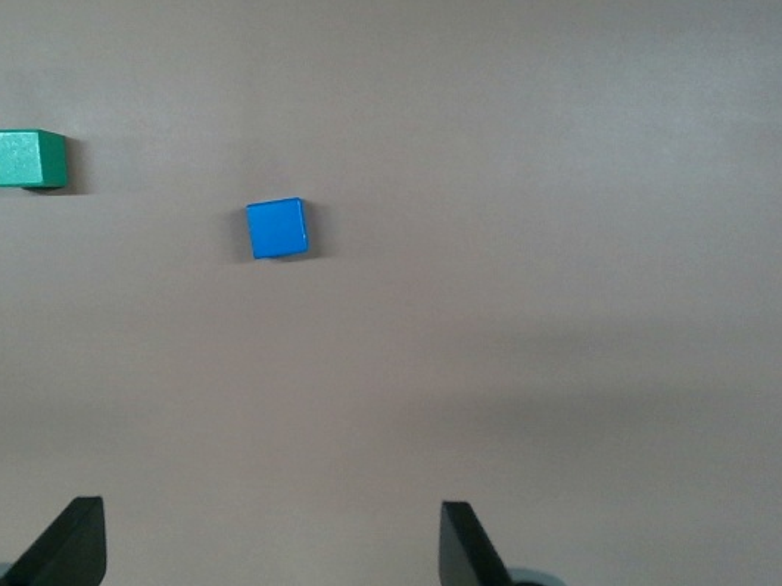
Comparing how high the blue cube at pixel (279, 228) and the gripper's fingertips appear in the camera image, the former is higher.
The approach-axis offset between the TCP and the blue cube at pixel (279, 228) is 36.5 centimetres.
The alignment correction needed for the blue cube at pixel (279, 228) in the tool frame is 1.9 centimetres to the left and 8.8 centimetres up.
